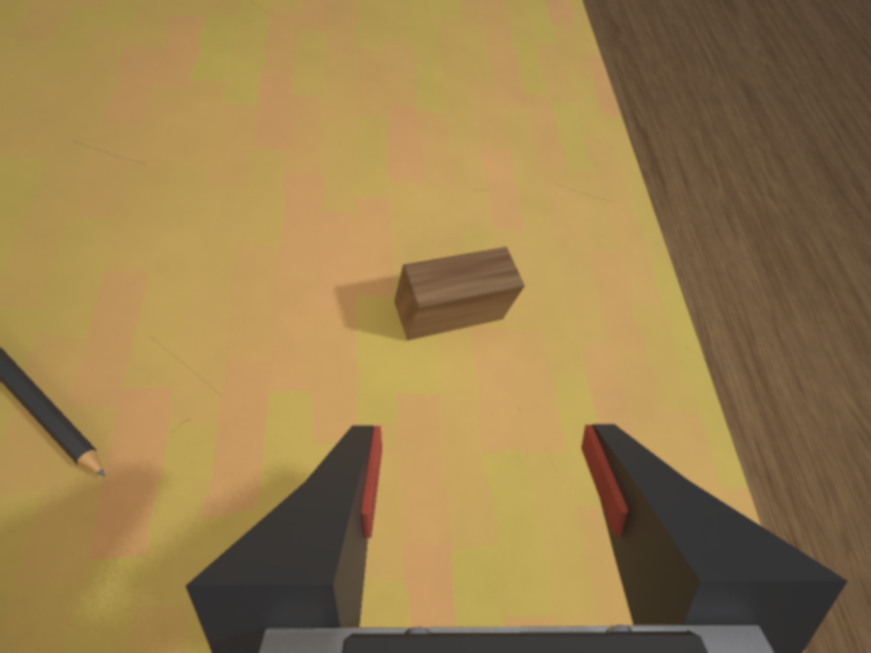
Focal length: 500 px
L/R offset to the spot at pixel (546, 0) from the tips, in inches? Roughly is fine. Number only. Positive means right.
+3
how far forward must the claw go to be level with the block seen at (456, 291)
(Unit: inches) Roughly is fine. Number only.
4
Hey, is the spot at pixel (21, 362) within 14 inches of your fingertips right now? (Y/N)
Y
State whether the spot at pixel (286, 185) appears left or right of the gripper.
left
